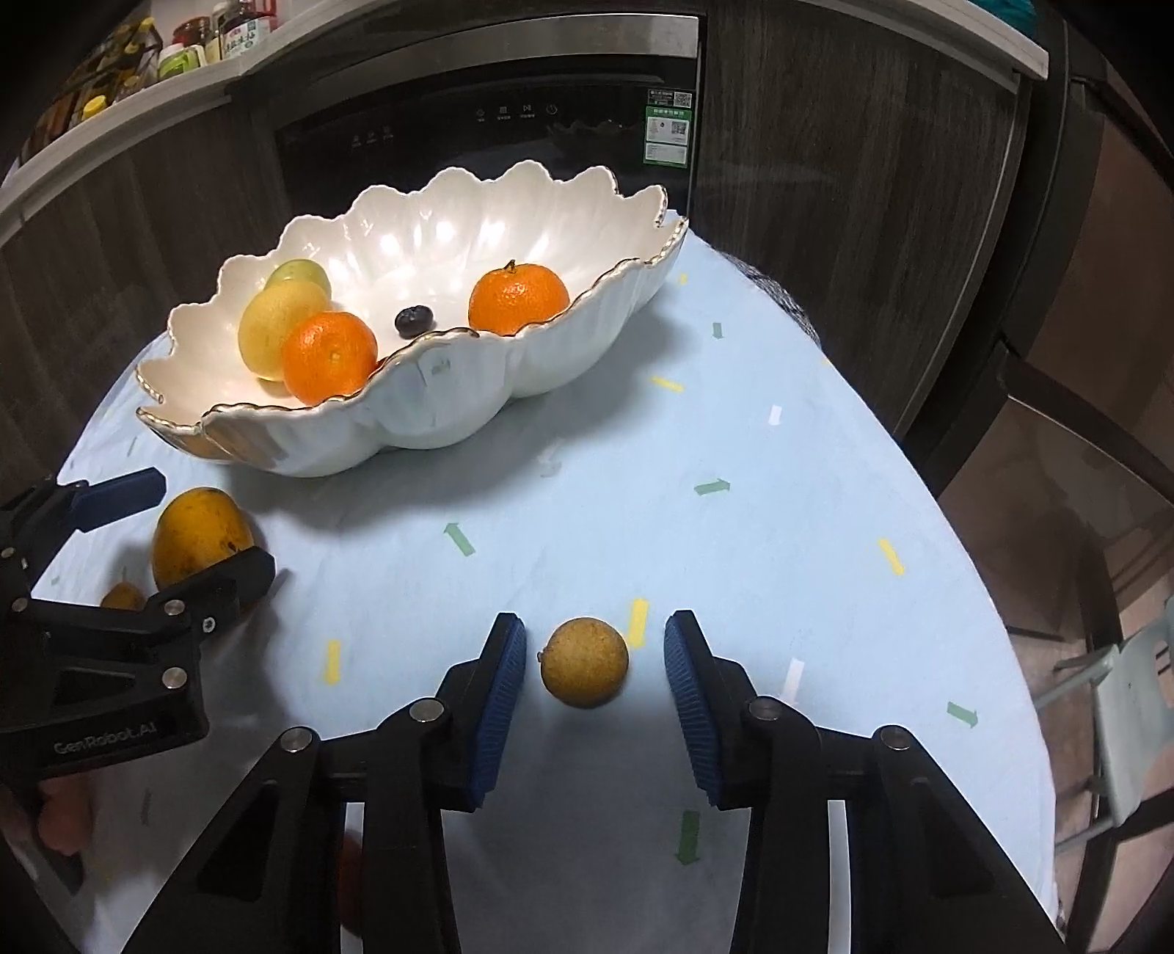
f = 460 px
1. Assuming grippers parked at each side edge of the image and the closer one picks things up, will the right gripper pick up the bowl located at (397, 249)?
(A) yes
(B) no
(B)
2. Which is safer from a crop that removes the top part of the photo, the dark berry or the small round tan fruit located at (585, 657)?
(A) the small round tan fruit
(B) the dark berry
(A)
